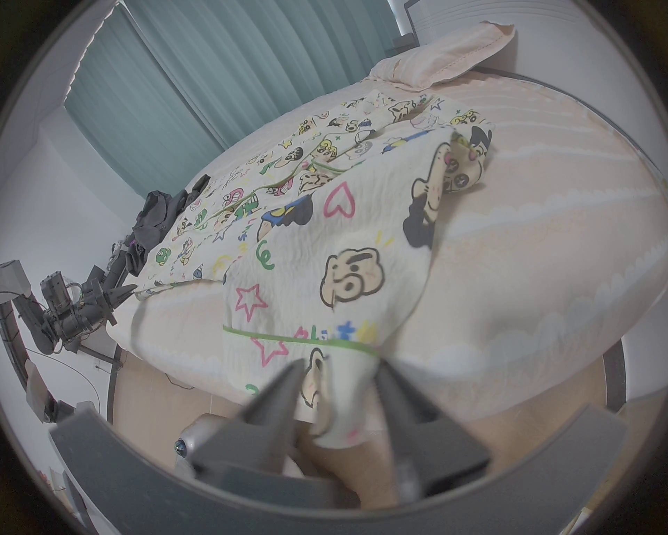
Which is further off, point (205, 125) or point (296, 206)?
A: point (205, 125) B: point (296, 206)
A
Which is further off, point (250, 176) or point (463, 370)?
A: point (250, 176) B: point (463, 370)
A
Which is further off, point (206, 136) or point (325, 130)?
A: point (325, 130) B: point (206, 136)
B
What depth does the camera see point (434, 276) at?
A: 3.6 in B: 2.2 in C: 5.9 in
A
